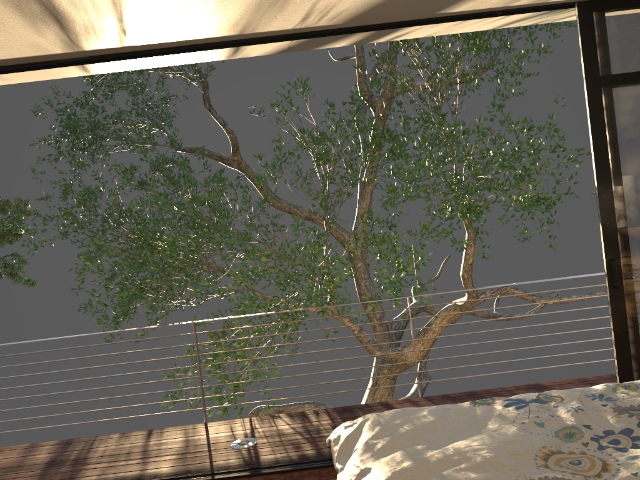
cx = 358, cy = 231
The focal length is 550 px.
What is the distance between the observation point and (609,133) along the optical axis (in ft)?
10.4

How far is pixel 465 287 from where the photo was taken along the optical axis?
9.63 meters

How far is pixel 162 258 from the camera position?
8956 mm

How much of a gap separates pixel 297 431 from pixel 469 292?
6406mm

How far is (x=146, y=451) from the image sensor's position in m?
3.73

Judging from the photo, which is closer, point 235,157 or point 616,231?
point 616,231

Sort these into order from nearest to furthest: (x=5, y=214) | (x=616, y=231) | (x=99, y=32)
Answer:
1. (x=99, y=32)
2. (x=616, y=231)
3. (x=5, y=214)

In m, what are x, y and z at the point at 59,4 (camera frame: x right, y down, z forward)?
(-1.13, -0.85, 2.08)

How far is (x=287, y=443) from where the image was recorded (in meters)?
3.58

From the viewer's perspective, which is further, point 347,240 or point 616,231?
point 347,240

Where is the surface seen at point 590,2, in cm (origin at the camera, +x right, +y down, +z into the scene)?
(132, -130, 314)

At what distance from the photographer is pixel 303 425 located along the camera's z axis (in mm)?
3879

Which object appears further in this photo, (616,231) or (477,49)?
(477,49)

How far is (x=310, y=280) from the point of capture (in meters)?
7.01

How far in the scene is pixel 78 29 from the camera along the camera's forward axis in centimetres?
248

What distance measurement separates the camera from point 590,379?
4139mm

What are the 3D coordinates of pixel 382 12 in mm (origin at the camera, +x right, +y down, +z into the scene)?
(126, -1132, 2857)

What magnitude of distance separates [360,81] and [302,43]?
25.3 ft

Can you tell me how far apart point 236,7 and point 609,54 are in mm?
2099

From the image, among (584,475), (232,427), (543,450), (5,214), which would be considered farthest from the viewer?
(5,214)

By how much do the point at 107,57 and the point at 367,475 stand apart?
8.78 feet

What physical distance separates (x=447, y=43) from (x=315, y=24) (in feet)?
14.7

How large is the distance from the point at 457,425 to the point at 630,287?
5.51 ft
